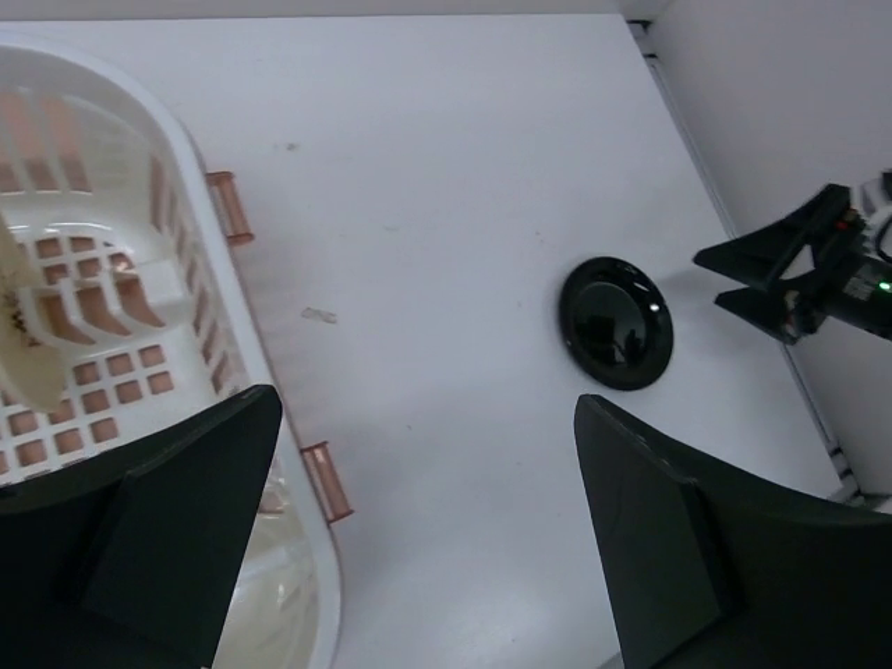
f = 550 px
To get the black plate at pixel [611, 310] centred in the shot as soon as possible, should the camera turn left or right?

right

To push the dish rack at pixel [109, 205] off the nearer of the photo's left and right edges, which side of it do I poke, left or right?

right

